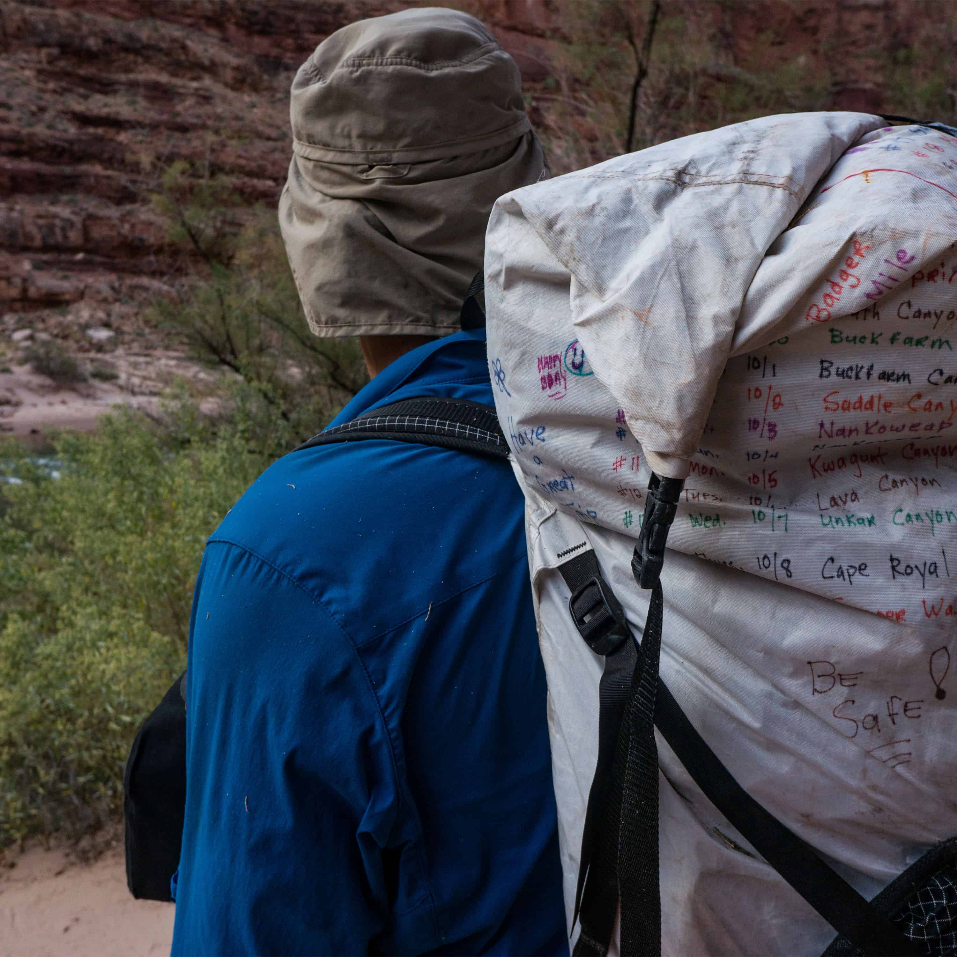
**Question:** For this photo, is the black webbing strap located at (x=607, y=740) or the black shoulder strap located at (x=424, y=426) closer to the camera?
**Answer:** black webbing strap

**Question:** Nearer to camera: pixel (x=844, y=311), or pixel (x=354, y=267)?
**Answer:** pixel (x=844, y=311)

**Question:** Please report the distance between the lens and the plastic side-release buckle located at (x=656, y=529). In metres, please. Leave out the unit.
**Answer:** 0.828

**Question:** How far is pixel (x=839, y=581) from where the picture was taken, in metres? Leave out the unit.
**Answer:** 0.837

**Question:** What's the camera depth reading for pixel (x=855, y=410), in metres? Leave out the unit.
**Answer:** 0.822

